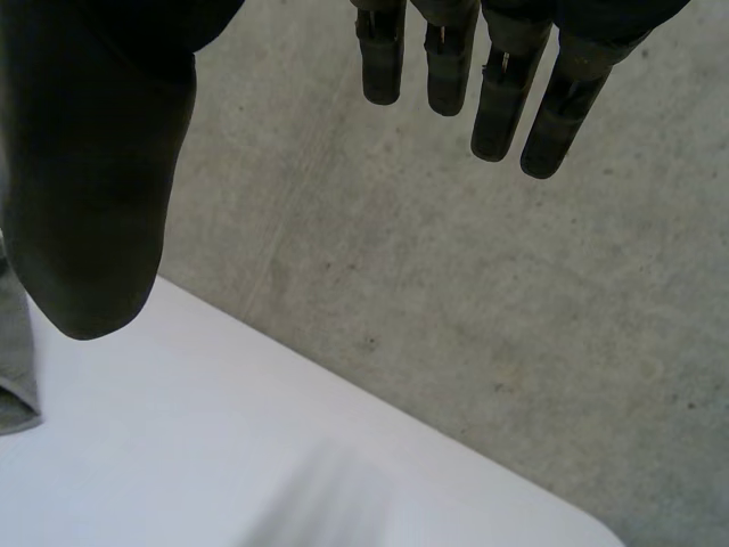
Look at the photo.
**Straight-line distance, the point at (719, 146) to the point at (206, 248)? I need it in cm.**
74.8 centimeters

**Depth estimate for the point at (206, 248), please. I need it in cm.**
75.2 centimeters

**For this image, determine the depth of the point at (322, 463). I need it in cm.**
49.9 centimeters

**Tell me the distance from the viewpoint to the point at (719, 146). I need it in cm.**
56.4 centimeters

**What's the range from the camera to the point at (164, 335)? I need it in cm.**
60.2 centimeters

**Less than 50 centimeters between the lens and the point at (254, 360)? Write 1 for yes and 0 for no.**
0

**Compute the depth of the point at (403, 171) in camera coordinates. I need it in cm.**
66.2 centimeters

